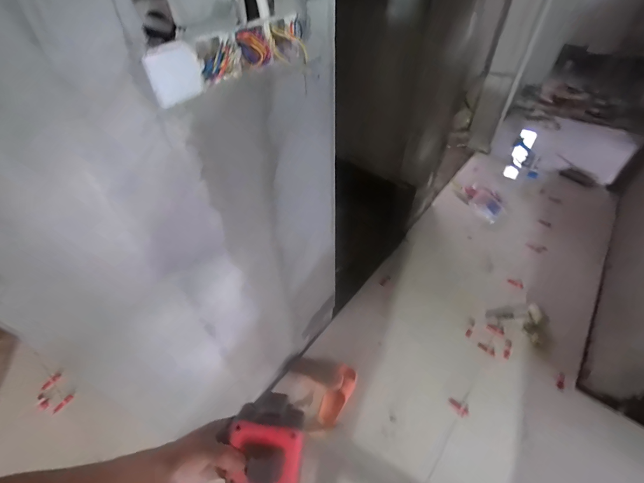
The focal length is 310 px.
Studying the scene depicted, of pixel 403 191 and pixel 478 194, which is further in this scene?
pixel 478 194

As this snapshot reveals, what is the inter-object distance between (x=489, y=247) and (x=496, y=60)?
1.40 m

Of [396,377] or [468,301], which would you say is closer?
[396,377]

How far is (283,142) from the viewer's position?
29.65 inches

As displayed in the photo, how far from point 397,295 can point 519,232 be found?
3.242 ft

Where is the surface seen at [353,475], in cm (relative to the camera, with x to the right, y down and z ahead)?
(12.2, 90.8, 119.0)

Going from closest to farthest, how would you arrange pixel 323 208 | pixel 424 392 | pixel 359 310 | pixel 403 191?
1. pixel 323 208
2. pixel 424 392
3. pixel 359 310
4. pixel 403 191

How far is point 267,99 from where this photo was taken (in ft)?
2.17

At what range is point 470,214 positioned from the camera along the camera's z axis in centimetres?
212.0

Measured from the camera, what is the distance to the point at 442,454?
121.6 cm

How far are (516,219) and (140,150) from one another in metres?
2.18

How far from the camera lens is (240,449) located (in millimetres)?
408

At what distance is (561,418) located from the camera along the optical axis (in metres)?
1.37

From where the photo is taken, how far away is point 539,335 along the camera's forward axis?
5.082 ft

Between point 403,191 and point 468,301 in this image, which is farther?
point 403,191

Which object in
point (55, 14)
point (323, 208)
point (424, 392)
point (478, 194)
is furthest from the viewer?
point (478, 194)

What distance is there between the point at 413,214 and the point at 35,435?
6.928 feet

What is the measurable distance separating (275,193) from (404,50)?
1.09m

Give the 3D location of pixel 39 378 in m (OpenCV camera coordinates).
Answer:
(-1.230, 0.597, 1.336)

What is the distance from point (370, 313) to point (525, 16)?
7.204 feet

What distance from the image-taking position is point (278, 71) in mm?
653

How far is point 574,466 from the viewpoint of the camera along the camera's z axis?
4.163 feet

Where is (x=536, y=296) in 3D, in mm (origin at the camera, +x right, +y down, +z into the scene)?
(1146, 293, 1642)
